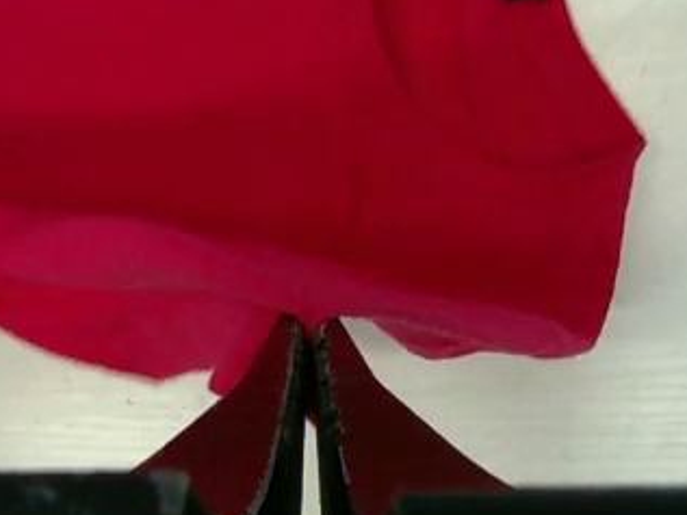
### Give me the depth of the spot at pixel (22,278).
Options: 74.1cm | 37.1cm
37.1cm

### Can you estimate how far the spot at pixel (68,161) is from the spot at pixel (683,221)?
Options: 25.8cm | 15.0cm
25.8cm

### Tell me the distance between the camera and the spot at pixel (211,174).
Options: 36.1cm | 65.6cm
36.1cm

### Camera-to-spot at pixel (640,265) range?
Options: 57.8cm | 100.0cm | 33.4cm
33.4cm

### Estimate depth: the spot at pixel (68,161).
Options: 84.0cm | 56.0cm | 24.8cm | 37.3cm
37.3cm

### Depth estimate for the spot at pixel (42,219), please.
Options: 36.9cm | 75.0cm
36.9cm

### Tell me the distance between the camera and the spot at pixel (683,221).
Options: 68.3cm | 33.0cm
33.0cm

